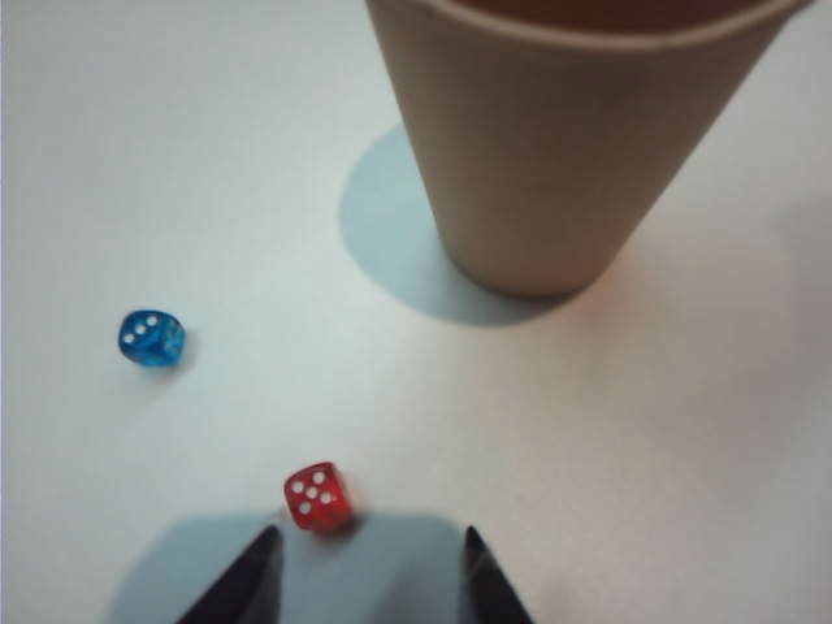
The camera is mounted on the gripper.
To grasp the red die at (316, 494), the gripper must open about 1.2 centimetres.
